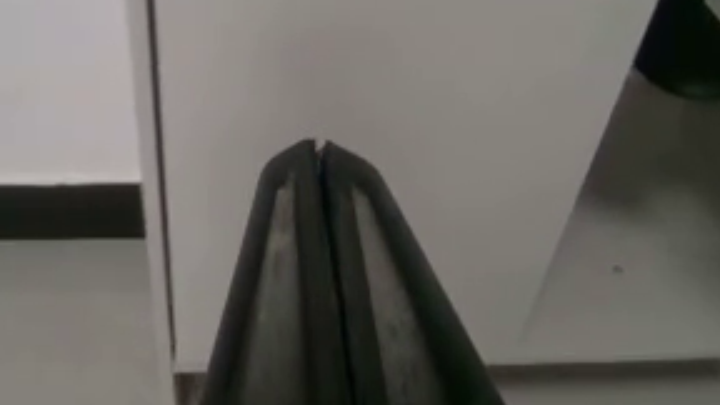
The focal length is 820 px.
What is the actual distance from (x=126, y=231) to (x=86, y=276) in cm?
5.6

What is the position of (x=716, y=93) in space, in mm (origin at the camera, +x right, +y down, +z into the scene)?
(186, -57, 458)

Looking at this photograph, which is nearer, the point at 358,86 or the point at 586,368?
the point at 358,86

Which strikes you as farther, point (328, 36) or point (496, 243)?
point (496, 243)

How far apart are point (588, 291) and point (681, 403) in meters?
0.15

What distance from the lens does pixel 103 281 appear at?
2.325ft

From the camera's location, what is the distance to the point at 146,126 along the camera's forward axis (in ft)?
1.16

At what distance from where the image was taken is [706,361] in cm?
71.0

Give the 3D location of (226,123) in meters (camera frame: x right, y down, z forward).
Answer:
(-0.061, -0.036, 0.366)

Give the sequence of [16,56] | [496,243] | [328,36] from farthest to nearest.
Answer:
[16,56] → [496,243] → [328,36]

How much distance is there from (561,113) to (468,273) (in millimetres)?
116

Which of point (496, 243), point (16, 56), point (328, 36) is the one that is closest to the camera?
point (328, 36)

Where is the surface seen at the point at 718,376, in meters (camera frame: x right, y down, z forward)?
(0.290, 0.142, 0.708)

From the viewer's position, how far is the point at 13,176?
26.86 inches

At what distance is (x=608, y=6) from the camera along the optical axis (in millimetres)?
370

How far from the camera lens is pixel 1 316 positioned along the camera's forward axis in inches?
26.38

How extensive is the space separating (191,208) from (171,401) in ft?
0.57

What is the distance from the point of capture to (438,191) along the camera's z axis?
0.43m

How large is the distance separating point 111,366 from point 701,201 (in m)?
0.50

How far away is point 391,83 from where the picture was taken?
0.37m

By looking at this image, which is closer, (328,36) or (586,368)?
(328,36)

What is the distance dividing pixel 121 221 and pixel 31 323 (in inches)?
4.79

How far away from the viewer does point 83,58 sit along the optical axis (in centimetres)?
61.9
